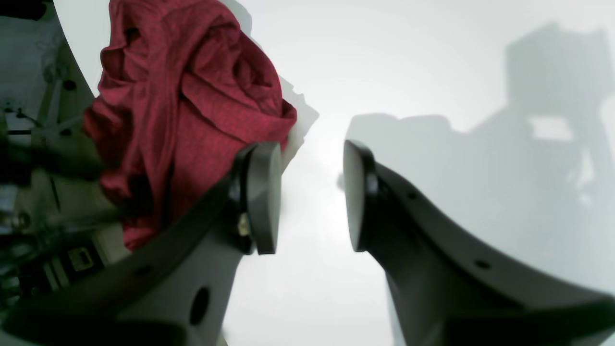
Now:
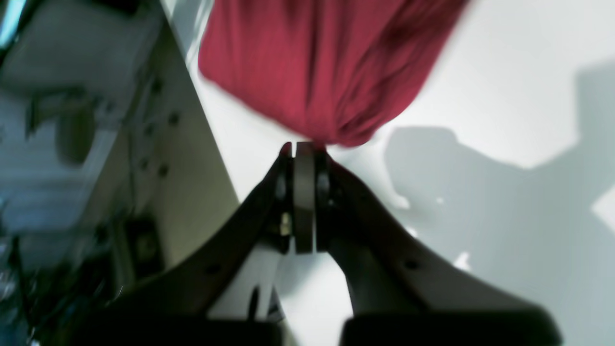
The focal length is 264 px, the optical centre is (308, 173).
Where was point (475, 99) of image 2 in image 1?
[324, 118]
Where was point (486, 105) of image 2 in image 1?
[332, 122]
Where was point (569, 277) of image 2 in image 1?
hidden
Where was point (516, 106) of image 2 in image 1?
[348, 124]
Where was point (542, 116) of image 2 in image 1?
[363, 131]
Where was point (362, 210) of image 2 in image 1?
on the gripper
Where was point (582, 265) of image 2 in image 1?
hidden
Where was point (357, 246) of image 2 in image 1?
on the gripper
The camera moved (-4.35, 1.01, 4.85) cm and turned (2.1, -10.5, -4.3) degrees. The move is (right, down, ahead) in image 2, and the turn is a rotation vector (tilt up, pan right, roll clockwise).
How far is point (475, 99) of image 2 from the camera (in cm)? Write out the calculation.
Match in image 1: (324, 118)
Lens distortion: small
With the camera's turn undone = (324, 118) rotated by (-2.1, 10.5, 4.3) degrees = (377, 130)
Disparity in x = 377 - 475 = -98 px
Pixels from centre = 377 - 308 = 69 px
Depth = (focal length * move right - pixels from centre * move ahead) / disparity = (264 * (-4.35) - 69 * 4.85) / (-98) = (-1148.4 - 334.65) / (-98) = -1483.05 / (-98) = 15.1 cm
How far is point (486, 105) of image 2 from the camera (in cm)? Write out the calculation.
Match in image 1: (332, 122)
Lens distortion: small
With the camera's turn undone = (332, 122) rotated by (-2.1, 10.5, 4.3) degrees = (385, 134)
Disparity in x = 385 - 486 = -101 px
Pixels from centre = 385 - 308 = 77 px
Depth = (focal length * move right - pixels from centre * move ahead) / disparity = (264 * (-4.35) - 77 * 4.85) / (-101) = (-1148.4 - 373.45) / (-101) = -1521.85 / (-101) = 15.1 cm
